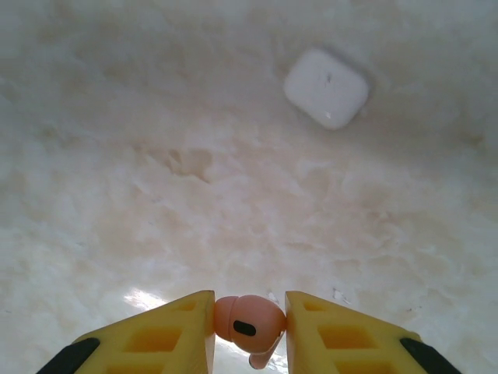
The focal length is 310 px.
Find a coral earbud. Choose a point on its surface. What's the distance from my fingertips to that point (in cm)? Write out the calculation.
Where the fingertips would meet: at (251, 306), depth ≈ 9.3 cm
Coral earbud: at (250, 321), depth ≈ 8.4 cm
Forward = object depth - fingertip depth = 8.4 - 9.3 = -0.9 cm
Right of the fingertips ≈ 0.0 cm
Down from the fingertips ≈ 0.1 cm
Distance = sqrt(forward^2 + right^2 + down^2) = sqrt((-0.9)^2 + 0.0^2 + 0.1^2) = 0.9 cm
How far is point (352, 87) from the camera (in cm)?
22.0
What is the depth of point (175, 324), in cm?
7.1
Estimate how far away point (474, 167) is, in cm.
22.3
